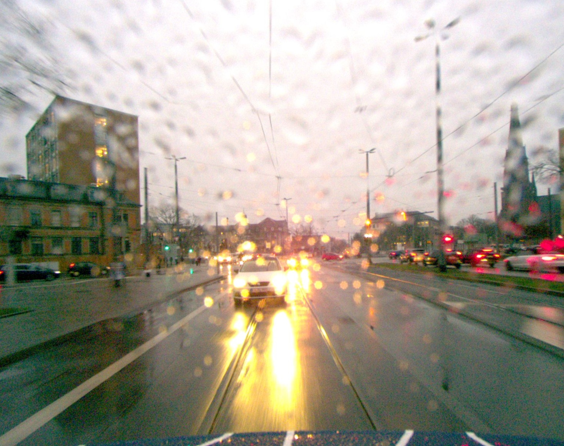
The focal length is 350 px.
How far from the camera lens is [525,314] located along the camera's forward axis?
799 centimetres

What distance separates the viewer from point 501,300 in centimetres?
1020

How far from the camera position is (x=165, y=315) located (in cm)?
1020

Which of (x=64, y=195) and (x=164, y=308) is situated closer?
(x=164, y=308)

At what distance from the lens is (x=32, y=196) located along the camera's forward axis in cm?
5346

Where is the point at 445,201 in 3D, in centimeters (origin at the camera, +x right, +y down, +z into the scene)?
(948, -121, 2022)

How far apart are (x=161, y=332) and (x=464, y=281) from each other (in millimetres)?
13592

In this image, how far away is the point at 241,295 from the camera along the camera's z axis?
1076cm

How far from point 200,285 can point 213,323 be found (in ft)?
35.2

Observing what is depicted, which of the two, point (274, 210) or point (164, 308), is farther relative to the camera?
point (274, 210)

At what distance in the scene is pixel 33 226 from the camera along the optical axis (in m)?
53.3

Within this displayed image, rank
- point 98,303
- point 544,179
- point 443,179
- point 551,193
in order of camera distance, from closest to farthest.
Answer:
1. point 98,303
2. point 443,179
3. point 544,179
4. point 551,193

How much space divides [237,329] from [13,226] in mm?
57885

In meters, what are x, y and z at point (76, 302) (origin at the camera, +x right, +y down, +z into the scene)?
(-7.74, 3.03, 13.23)

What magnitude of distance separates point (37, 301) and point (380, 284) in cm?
1427

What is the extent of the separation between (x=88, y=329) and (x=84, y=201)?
57.9 m

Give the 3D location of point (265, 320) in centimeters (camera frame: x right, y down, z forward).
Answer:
(-40, 245, 860)

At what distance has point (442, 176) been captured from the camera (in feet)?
66.7

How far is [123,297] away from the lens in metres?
14.4

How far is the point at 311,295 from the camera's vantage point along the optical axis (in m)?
13.3

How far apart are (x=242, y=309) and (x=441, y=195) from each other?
15.0 metres

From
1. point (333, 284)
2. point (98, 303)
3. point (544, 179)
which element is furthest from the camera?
point (544, 179)

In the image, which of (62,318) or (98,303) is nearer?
(62,318)
